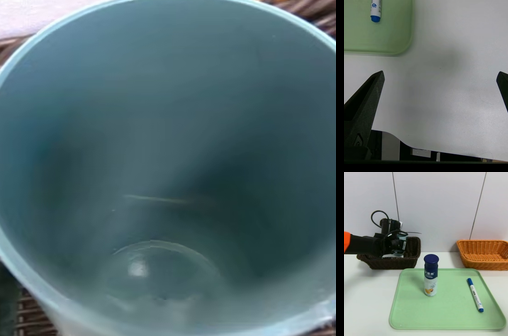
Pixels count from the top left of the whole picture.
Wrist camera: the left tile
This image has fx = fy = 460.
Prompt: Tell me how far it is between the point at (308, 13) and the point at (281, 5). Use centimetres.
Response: Roughly 0.8 cm in a straight line.

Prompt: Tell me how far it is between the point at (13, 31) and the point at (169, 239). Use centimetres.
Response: Roughly 8.9 cm in a straight line.

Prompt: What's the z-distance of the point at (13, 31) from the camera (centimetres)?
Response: About 14.9 cm from the camera.

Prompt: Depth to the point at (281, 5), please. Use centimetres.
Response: Somewhere near 13.8 cm.

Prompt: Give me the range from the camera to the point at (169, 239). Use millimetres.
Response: About 164 mm from the camera.

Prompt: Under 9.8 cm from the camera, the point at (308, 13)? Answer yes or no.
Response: No

